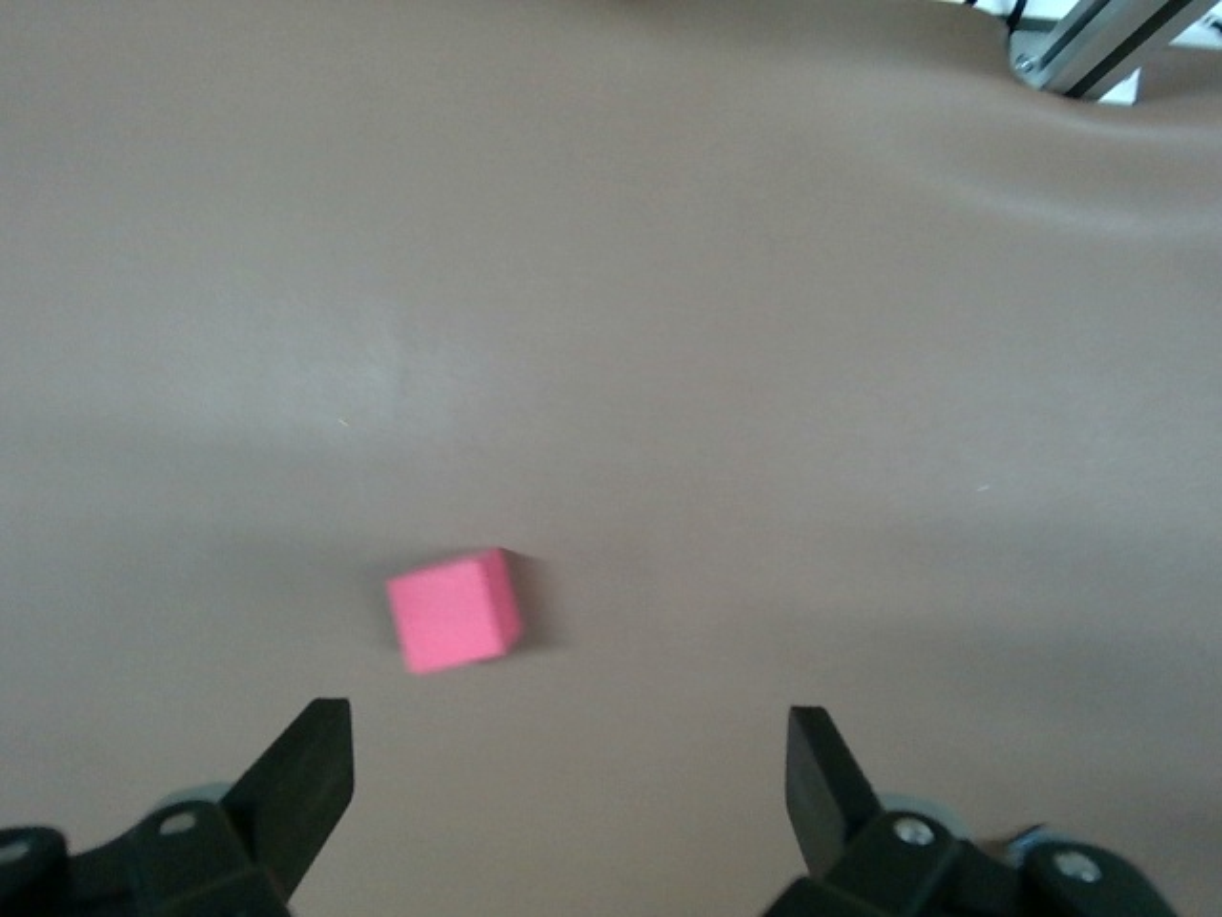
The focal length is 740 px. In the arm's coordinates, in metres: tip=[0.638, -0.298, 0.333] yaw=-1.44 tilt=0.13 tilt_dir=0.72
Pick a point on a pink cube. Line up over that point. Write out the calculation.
Pink cube: pixel (455, 610)
Where the gripper would land: (638, 566)
Gap right in the picture ~ -0.109 m
Gap up in the picture ~ -0.018 m
Picture right, in the arm's axes = (cos(yaw), sin(yaw)) = (cos(-1.44), sin(-1.44)) = (0.130, -0.991)
Picture up, in the arm's axes = (-sin(yaw), cos(yaw)) = (0.991, 0.130)
Move = gap right * picture right + gap up * picture up = -0.109 * (0.130, -0.991) + (-0.018) * (0.991, 0.130) = (-0.032, 0.106) m
Goal = tip + move = (0.638, -0.298) + (-0.032, 0.106) = (0.606, -0.192) m
Distance to move = sqrt((-0.032)**2 + 0.106**2) = 0.111 m
Lined up already (within 0.02 m)? 0.111 >= 0.02, so no
